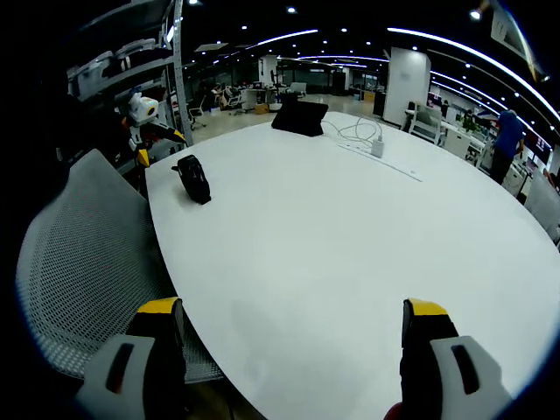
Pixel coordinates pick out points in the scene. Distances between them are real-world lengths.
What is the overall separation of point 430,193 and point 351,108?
18.129ft

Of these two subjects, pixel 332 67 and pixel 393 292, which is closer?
pixel 393 292

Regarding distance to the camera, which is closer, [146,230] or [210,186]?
[146,230]

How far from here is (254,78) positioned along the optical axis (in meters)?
4.95

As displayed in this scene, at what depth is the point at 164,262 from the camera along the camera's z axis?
0.25 metres

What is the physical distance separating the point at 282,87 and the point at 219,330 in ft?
19.29

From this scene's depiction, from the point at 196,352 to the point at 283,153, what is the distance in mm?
512

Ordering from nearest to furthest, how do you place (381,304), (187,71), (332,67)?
(381,304), (187,71), (332,67)

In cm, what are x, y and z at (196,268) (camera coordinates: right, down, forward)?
(-13.3, 7.8, 24.1)

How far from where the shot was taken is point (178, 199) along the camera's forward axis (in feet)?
1.21

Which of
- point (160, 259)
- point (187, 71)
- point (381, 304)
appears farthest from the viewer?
point (187, 71)

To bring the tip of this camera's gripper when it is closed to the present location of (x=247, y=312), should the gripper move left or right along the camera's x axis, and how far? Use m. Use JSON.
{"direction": "left", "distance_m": 0.051}

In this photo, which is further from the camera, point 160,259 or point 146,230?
point 146,230

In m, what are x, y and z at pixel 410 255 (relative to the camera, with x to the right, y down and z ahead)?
(0.197, 0.065, 0.245)

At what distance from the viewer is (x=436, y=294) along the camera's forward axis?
188 millimetres

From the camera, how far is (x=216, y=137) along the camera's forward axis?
693mm

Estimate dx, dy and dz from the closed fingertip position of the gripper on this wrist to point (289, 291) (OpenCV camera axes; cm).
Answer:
(-0.2, 3.3, 9.2)

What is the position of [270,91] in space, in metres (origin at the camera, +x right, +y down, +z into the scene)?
(-0.439, -3.312, 4.182)

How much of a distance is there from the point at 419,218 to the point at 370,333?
0.850 feet

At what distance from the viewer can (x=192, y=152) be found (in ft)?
1.92

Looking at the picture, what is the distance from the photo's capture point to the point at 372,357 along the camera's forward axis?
0.14m

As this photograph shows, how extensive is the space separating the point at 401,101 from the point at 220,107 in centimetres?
538.4

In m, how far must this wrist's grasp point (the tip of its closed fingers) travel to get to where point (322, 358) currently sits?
0.10

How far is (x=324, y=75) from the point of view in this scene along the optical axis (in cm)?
506.9

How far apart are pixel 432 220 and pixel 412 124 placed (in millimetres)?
2820

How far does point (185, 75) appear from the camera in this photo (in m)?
3.87

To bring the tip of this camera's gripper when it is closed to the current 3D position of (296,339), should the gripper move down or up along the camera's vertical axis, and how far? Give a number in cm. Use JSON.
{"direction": "down", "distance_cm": 7.4}
